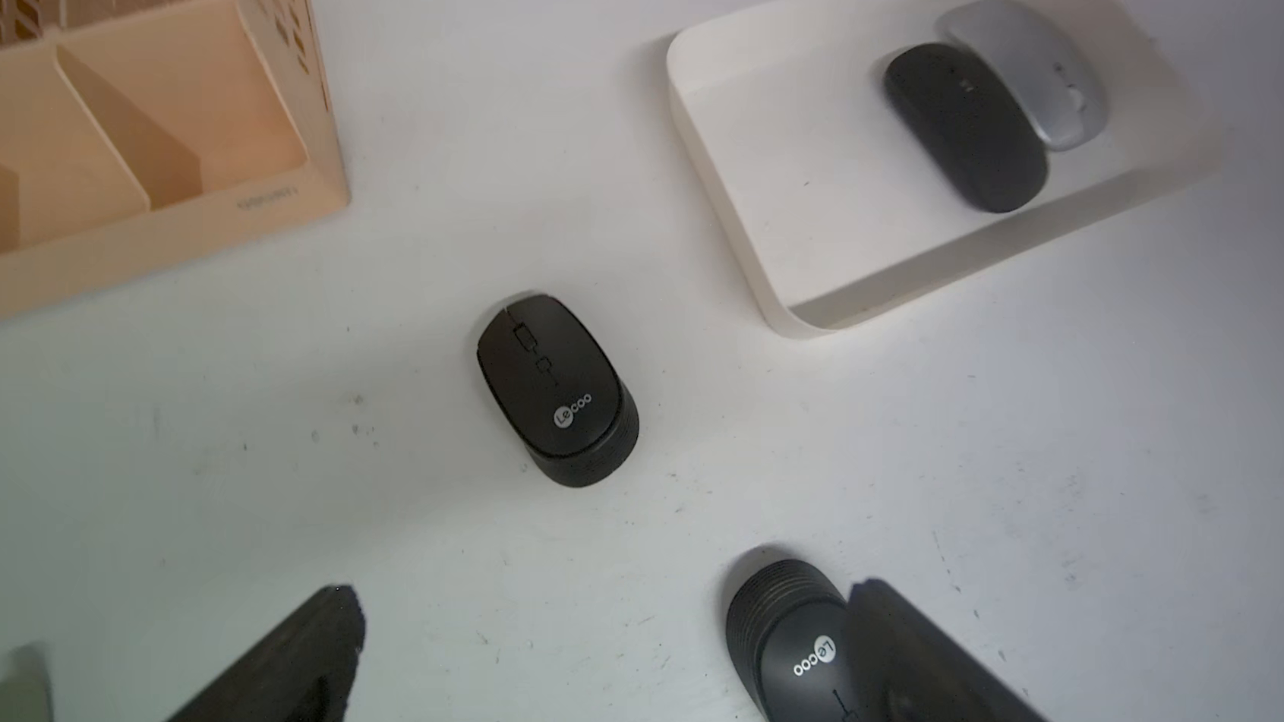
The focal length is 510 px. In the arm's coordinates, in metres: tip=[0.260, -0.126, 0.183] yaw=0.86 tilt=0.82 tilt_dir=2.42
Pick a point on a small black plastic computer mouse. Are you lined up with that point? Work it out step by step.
Small black plastic computer mouse: at (790, 610)
Spot straight below the gripper: (606, 550)
Offset right in the image ≈ 0.080 m
Offset up in the image ≈ -0.022 m
Image right, in the arm's axes = (cos(yaw), sin(yaw)) = (cos(0.86), sin(0.86)) = (0.652, 0.758)
Image up, in the arm's axes = (-sin(yaw), cos(yaw)) = (-0.758, 0.652)
Move = offset right × image right + offset up × image up = 0.080 × (0.652, 0.758) + (-0.022) × (-0.758, 0.652) = (0.069, 0.046) m
New position = tip + move = (0.260, -0.126) + (0.069, 0.046) = (0.329, -0.080) m
Distance to move = √(0.069² + 0.046²) = 0.083 m
Lined up (within 0.02 m)? 0.083 ≥ 0.02, so no
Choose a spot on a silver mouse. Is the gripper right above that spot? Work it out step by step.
Silver mouse: at (1033, 55)
Spot straight below the gripper: (606, 550)
Offset right in the image ≈ 0.271 m
Offset up in the image ≈ 0.269 m
Image right, in the arm's axes = (cos(yaw), sin(yaw)) = (cos(0.86), sin(0.86)) = (0.652, 0.758)
Image up, in the arm's axes = (-sin(yaw), cos(yaw)) = (-0.758, 0.652)
Move = offset right × image right + offset up × image up = 0.271 × (0.652, 0.758) + 0.269 × (-0.758, 0.652) = (-0.027, 0.381) m
New position = tip + move = (0.260, -0.126) + (-0.027, 0.381) = (0.233, 0.255) m
Distance to move = √((-0.027)² + 0.381²) = 0.382 m
Lined up (within 0.02 m)? 0.382 ≥ 0.02, so no
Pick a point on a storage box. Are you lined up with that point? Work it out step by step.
Storage box: at (111, 131)
Spot straight below the gripper: (606, 550)
Offset right in the image ≈ -0.239 m
Offset up in the image ≈ 0.180 m
Image right, in the arm's axes = (cos(yaw), sin(yaw)) = (cos(0.86), sin(0.86)) = (0.652, 0.758)
Image up, in the arm's axes = (-sin(yaw), cos(yaw)) = (-0.758, 0.652)
Move = offset right × image right + offset up × image up = -0.239 × (0.652, 0.758) + 0.180 × (-0.758, 0.652) = (-0.292, -0.064) m
New position = tip + move = (0.260, -0.126) + (-0.292, -0.064) = (-0.032, -0.190) m
Distance to move = √((-0.292)² + (-0.064)²) = 0.299 m
Lined up (within 0.02 m)? 0.299 ≥ 0.02, so no
